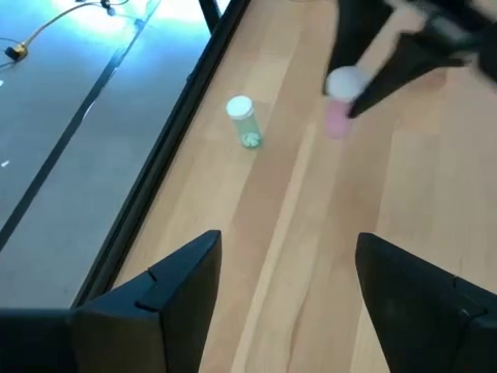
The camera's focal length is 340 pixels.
The bottle at (239, 105) is how far from the camera? -> It's roughly 344 millimeters from the lens.
In the left-right direction, how far is the bottle at (239, 105) from the fingers? -> 32 millimeters left, approximately.
Say whether I should move up or down, in my camera's view, to point at the bottle at (239, 105). -> Up, as the camera sees it.
